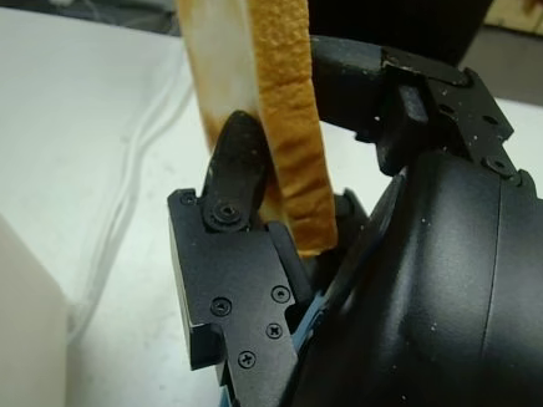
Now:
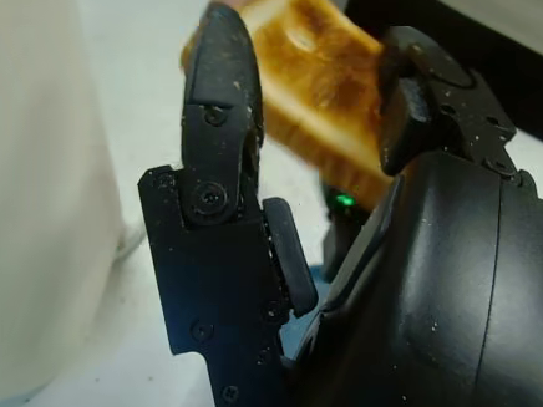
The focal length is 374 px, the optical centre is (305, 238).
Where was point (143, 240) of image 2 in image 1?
[94, 314]
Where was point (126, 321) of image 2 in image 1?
[98, 398]
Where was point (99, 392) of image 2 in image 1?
out of view
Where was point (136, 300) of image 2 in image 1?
[103, 374]
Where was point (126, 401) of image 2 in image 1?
out of view
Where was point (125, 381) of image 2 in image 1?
out of view
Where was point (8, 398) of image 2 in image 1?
out of view
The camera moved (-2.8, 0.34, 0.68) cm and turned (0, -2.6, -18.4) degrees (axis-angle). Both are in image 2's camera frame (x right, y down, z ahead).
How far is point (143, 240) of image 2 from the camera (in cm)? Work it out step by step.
Same point in image 1: (94, 314)
Lens distortion: small
Corrected for the turn = (94, 314) rotated by (0, 2.6, 18.4) degrees = (103, 246)
Shift in x = 103 - 143 = -40 px
Pixels from centre = 103 - 305 = -202 px
Depth = (focal length × move right - pixels from centre × move ahead) / shift = (374 × (-2.8) - (-202) × 0.68) / (-40) = (-1047.2 - (-137.36)) / (-40) = -909.84 / (-40) = 22.7 cm
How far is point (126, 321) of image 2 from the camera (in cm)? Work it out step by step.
Same point in image 1: (98, 398)
Lens distortion: small
Corrected for the turn = (98, 398) rotated by (0, 2.6, 18.4) degrees = (81, 325)
Shift in x = 81 - 126 = -45 px
Pixels from centre = 81 - 305 = -224 px
Depth = (focal length × move right - pixels from centre × move ahead) / shift = (374 × (-2.8) - (-224) × 0.68) / (-45) = (-1047.2 - (-152.32)) / (-45) = -894.88 / (-45) = 19.9 cm
